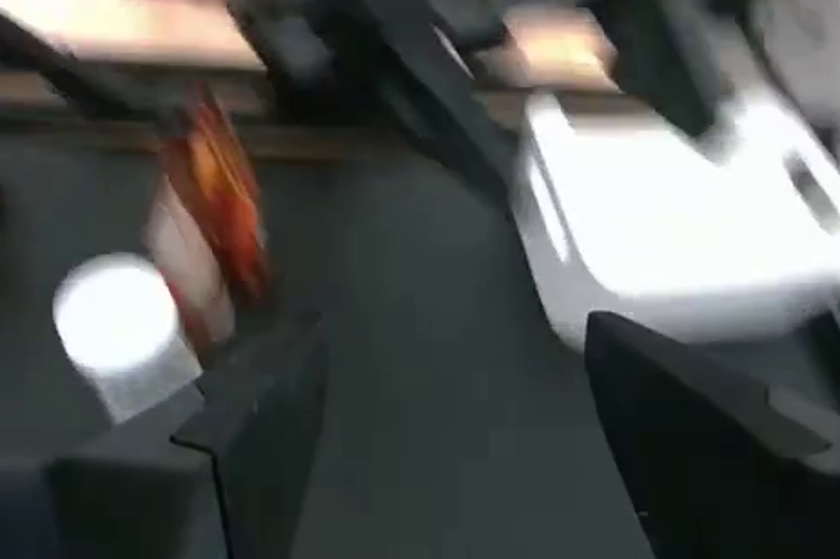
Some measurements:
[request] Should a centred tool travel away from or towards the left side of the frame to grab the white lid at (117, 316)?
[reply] Towards
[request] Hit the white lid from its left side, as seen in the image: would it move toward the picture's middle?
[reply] Yes
